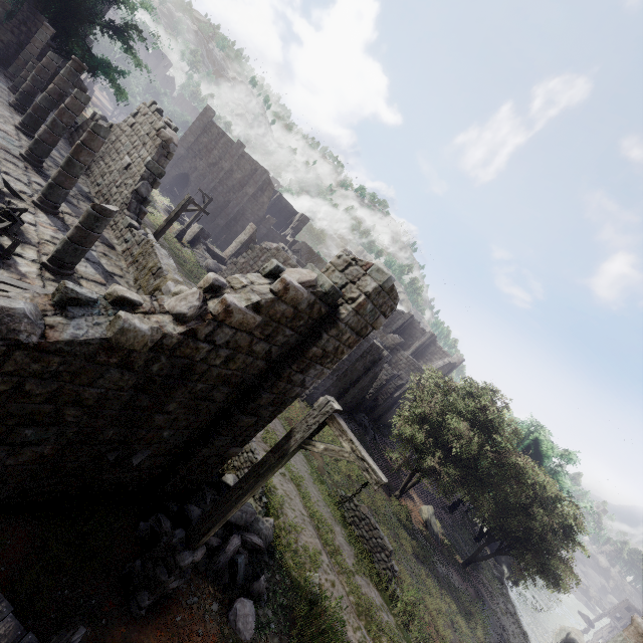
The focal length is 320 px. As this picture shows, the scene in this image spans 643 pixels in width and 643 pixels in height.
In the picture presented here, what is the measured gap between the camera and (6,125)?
13211 millimetres

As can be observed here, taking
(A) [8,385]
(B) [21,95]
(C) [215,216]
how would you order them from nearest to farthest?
(A) [8,385] < (B) [21,95] < (C) [215,216]

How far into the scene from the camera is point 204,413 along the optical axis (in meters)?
6.43

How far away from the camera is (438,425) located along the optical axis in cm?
1723

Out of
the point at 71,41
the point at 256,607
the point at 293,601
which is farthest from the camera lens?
the point at 71,41

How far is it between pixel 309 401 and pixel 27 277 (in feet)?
52.3

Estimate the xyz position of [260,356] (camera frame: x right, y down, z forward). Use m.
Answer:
(-1.18, 0.67, 6.22)

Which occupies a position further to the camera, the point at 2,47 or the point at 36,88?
the point at 2,47

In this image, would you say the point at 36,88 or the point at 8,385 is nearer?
the point at 8,385

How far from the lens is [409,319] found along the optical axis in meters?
49.0

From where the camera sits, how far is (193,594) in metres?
6.29

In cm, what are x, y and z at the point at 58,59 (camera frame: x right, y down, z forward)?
(-1267, -1262, 1550)

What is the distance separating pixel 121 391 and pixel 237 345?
1828 mm

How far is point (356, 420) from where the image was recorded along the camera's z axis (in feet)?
92.8

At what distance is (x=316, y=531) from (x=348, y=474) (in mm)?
6331

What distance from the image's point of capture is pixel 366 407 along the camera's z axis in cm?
3130

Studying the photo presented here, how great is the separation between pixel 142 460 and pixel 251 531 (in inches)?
151

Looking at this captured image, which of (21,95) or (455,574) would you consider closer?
(21,95)

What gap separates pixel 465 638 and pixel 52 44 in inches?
1586

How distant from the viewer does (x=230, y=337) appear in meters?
5.34

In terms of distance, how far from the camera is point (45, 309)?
3818 mm

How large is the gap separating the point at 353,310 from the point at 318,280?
96 cm

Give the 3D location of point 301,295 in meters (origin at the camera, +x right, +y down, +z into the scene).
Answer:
(-0.35, -0.46, 5.73)
